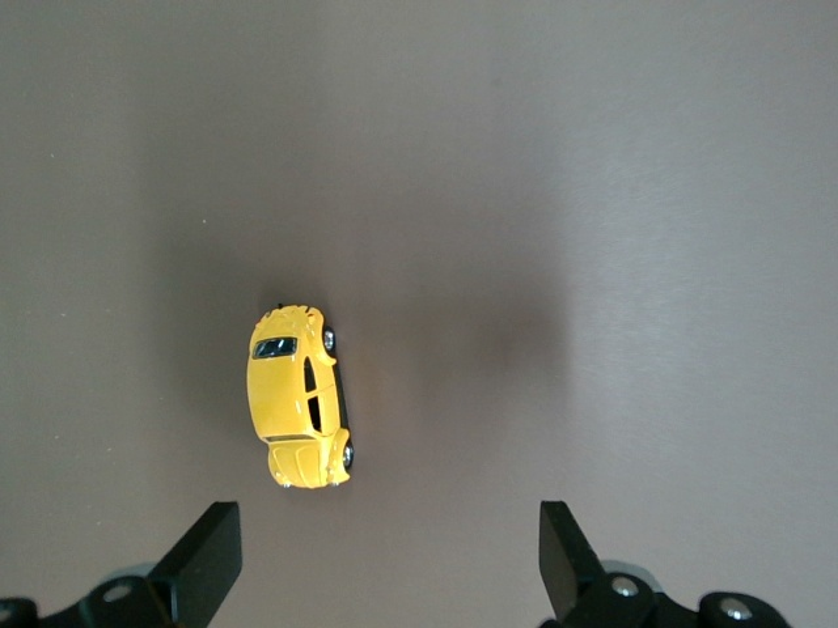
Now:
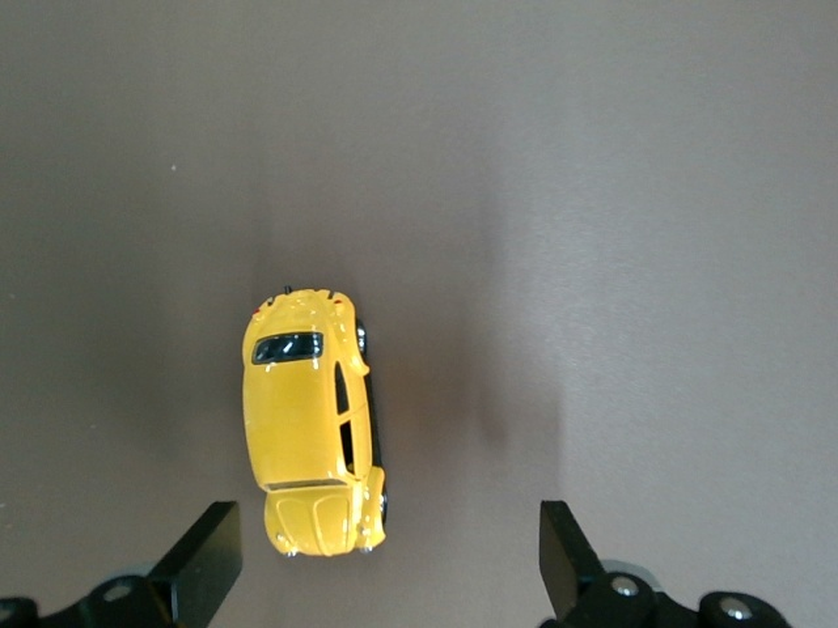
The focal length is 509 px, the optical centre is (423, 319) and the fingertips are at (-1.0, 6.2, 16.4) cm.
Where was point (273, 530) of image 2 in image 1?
[273, 469]
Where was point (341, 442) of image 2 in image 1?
[308, 411]
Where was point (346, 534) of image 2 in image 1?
[319, 473]
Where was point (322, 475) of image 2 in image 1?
[298, 432]
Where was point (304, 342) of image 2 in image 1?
[286, 343]
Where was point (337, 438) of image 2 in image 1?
[306, 408]
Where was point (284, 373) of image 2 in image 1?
[272, 365]
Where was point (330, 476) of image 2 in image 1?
[303, 433]
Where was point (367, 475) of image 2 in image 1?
[334, 433]
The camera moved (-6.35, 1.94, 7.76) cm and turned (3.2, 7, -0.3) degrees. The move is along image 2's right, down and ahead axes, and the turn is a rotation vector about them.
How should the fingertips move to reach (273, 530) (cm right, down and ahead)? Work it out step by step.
In image 1: (273, 469)
Lens distortion: small
Corrected for the turn = (273, 469) rotated by (-3.2, -7, 0.3) degrees = (198, 507)
Disparity in x = 198 − 273 = -75 px
Pixels from centre = 198 − 423 = -225 px
Depth = (focal length × move right − pixels from centre × move ahead) ÷ disparity = (509 × (-6.35) − (-225) × 7.76) ÷ (-75) = (-3232.15 − (-1746)) ÷ (-75) = -1486.15 ÷ (-75) = 19.8 cm
Right of the camera = (x − centre x) × depth ÷ focal length = (273 − 423) × 19.8 ÷ 509 = -5.8 cm
Down from the camera = (y − centre y) × depth ÷ focal length = (530 − 319) × 19.8 ÷ 509 = 8.2 cm
Offset = (right, down, depth) − fingertips = (-5.8, 8.2, 19.8) − (-1.0, 6.2, 16.4) = (-4.8, 2.0, 3.4) cm
Between the fingers? no
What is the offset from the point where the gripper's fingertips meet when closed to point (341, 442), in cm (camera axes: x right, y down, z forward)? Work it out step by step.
In image 1: (308, 411)
Lens distortion: small
Corrected for the turn = (308, 411) rotated by (-3.2, -7, 0.3) degrees = (238, 444)
Disparity in x = 238 − 341 = -103 px
Pixels from centre = 238 − 423 = -185 px
Depth = (focal length × move right − pixels from centre × move ahead) ÷ disparity = (509 × (-6.35) − (-185) × 7.76) ÷ (-103) = (-3232.15 − (-1435.6)) ÷ (-103) = -1796.55 ÷ (-103) = 17.4 cm
Right of the camera = (x − centre x) × depth ÷ focal length = (341 − 423) × 17.4 ÷ 509 = -2.8 cm
Down from the camera = (y − centre y) × depth ÷ focal length = (442 − 319) × 17.4 ÷ 509 = 4.2 cm
Offset = (right, down, depth) − fingertips = (-2.8, 4.2, 17.4) − (-1.0, 6.2, 16.4) = (-1.8, -2.0, 1.0) cm
Between the fingers? no
